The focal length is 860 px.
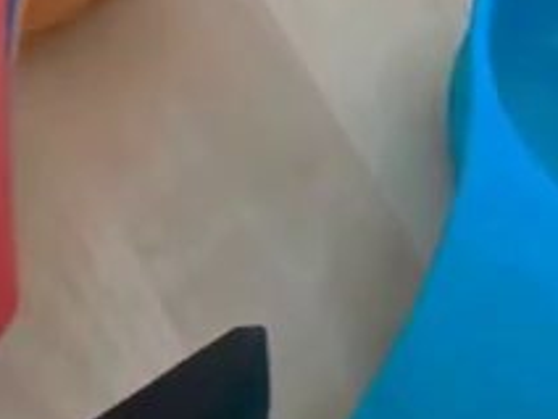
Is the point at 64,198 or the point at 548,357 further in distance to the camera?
the point at 64,198

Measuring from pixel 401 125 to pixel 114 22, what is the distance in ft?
0.199

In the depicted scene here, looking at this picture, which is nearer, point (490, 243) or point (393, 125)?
point (490, 243)

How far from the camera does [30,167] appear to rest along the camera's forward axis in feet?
0.535

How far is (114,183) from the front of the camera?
163 mm

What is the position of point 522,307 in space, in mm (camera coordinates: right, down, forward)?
(35, 14, 117)

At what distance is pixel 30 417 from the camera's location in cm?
14.9

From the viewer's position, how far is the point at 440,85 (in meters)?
0.175

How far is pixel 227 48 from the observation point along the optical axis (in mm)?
174

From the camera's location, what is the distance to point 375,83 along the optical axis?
0.174 m

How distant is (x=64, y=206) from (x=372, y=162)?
0.193ft

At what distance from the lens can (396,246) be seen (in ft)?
0.536

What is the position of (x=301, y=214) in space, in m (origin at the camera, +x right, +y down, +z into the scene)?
(0.005, 0.001, 0.164)

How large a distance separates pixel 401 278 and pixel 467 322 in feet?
0.145

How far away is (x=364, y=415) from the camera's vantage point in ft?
0.382

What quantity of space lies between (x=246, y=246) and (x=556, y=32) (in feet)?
0.250

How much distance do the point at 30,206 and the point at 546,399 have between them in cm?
9.7

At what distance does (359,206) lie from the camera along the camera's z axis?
0.165m

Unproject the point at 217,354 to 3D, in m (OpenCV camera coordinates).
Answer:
(-0.006, 0.016, 0.096)

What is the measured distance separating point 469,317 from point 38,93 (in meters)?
0.095
